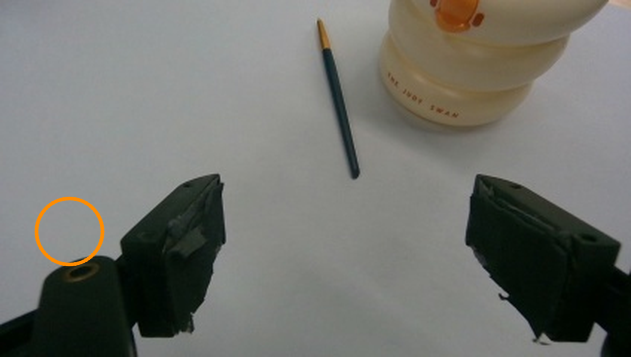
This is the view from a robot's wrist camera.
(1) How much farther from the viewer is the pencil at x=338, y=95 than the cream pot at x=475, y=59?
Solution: Around 2.3 inches
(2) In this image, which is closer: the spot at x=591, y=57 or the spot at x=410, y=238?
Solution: The spot at x=410, y=238
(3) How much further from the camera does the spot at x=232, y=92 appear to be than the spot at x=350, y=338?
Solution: Around 2.9 inches
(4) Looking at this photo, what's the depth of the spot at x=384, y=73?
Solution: Around 8.7 inches
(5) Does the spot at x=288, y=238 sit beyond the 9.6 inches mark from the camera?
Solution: No
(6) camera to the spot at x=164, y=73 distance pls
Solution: Around 9.6 inches
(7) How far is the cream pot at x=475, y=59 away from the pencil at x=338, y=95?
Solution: Around 3.5 inches
